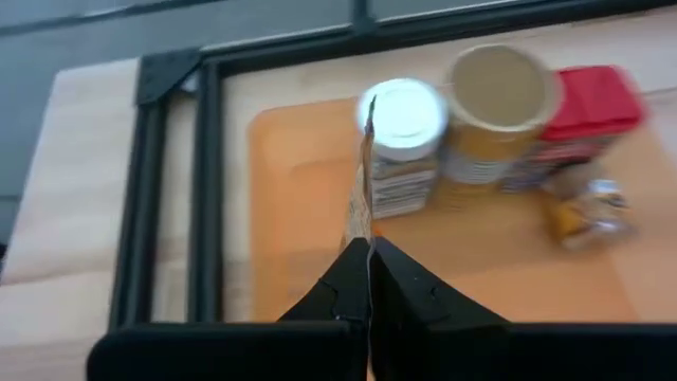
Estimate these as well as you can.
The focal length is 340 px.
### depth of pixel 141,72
0.327 meters

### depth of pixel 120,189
0.296 meters

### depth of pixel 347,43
0.331 meters

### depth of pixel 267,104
0.325 meters

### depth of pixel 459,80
0.182 meters

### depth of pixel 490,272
0.248 meters

